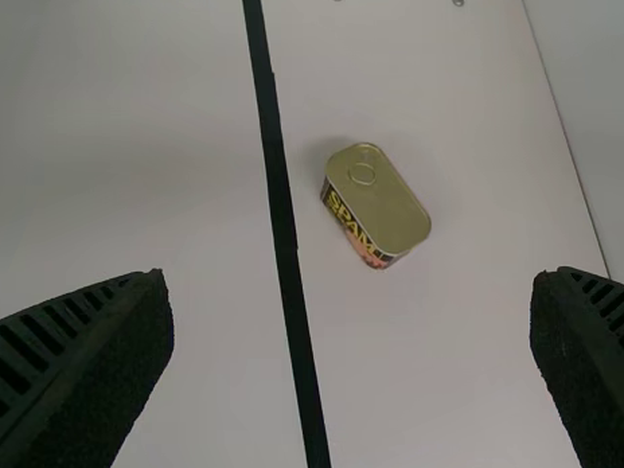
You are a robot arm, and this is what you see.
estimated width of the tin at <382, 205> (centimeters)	6.4
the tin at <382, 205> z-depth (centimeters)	43.3
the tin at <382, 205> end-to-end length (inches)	4.0
